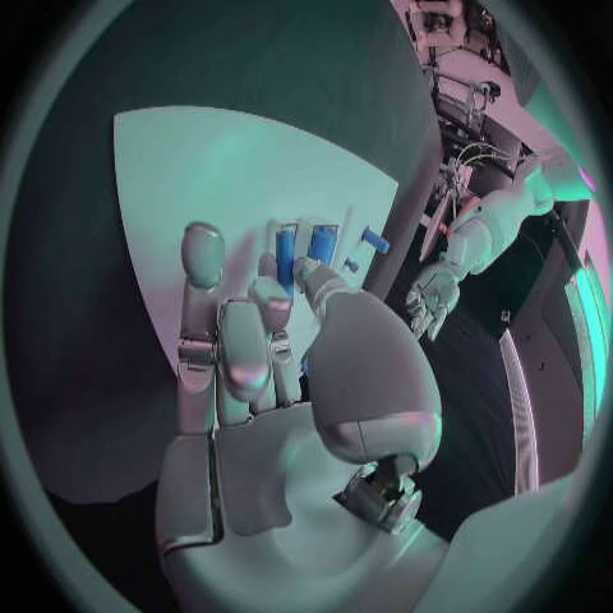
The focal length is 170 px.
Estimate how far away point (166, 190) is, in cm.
7.9
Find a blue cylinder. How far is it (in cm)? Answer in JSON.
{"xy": [322, 245], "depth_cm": 16.8}
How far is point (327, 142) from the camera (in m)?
0.141
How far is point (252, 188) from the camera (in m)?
0.120
